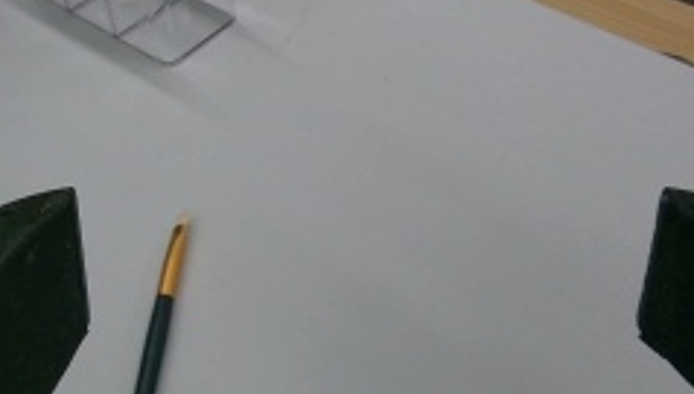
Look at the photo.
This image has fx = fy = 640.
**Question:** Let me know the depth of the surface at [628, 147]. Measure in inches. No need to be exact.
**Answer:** The camera is 13 in from the surface at [628, 147].

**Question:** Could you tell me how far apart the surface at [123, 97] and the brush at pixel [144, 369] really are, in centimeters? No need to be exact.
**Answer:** Somewhere around 15 cm.

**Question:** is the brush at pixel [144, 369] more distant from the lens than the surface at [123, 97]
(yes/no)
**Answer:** No.

